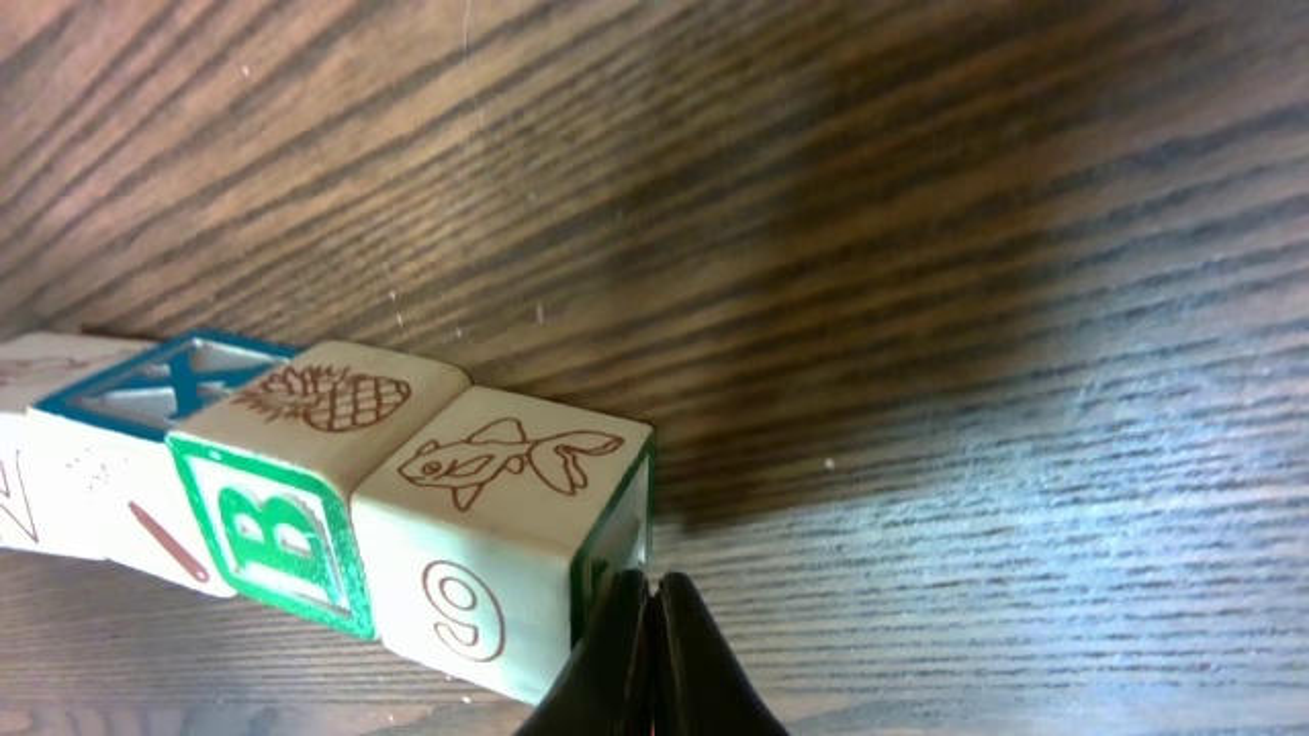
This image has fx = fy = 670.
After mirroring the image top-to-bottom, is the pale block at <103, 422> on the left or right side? left
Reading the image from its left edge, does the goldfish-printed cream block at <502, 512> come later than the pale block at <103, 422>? yes
